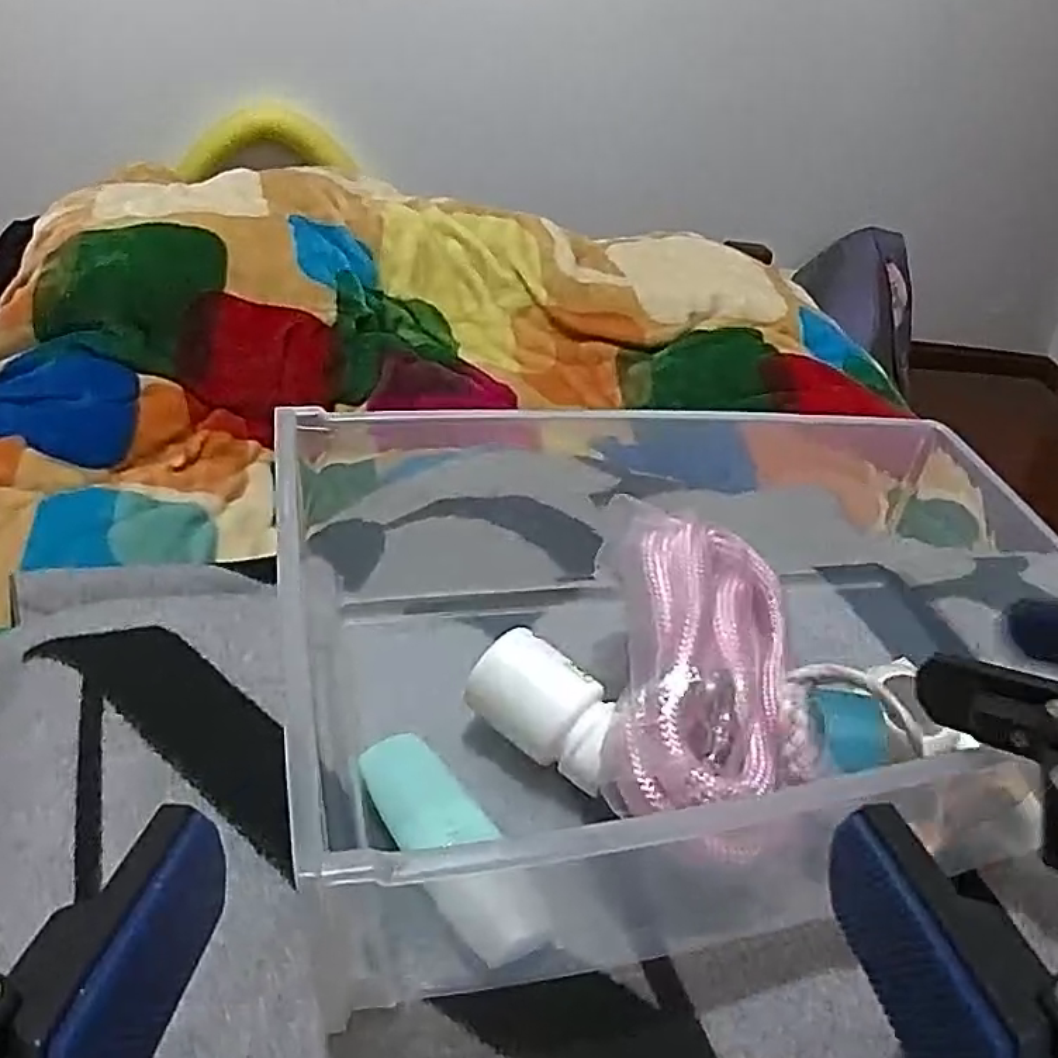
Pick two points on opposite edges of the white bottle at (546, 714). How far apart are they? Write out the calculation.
Actual size ≈ 2.8 cm
Opposite edges: (518, 751), (581, 671)
Size in the image = √((581 - 518)² + (751 - 671)²) = 102 px
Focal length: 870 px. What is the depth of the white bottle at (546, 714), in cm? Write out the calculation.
Distance from the camera = focal length × actual size / size in the image = 870 × 2.8 / 102 = 23.9 cm
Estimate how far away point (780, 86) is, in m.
1.553
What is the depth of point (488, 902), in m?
0.160
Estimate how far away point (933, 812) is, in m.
0.189
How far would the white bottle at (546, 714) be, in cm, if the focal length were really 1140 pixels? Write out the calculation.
Distance from the camera = focal length × actual size / size in the image = 1140 × 2.8 / 102 = 31.3 cm
